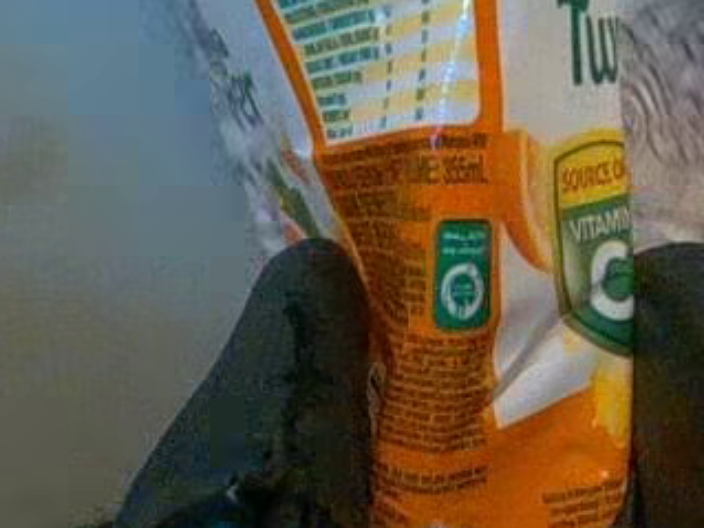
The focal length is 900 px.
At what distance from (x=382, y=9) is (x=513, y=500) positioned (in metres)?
0.05

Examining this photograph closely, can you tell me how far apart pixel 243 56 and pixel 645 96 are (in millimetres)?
253

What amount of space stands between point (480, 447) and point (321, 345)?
0.74 inches

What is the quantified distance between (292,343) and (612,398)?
3.0 centimetres

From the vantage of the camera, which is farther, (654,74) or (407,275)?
(654,74)

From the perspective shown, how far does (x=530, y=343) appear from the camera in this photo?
0.265 ft

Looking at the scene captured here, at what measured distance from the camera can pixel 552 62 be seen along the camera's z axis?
77mm

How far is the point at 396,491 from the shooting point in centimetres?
8.6

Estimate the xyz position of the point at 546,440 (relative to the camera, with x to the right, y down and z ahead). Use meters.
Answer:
(0.018, 0.016, 0.082)

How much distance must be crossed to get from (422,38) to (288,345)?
0.092ft

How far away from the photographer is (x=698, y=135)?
1.044 ft

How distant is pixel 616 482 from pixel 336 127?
42mm

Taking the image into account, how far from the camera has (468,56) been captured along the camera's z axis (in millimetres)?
75

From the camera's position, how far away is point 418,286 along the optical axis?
8.1 cm

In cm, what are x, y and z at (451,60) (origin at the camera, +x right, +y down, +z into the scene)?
(0.8, -1.7, 7.6)

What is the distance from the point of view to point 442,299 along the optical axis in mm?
80

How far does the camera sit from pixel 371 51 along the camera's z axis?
0.254 ft

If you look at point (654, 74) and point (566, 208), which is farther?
point (654, 74)

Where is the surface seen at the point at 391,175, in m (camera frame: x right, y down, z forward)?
(0.004, -0.008, 0.079)

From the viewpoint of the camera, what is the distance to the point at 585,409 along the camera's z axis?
0.08 m
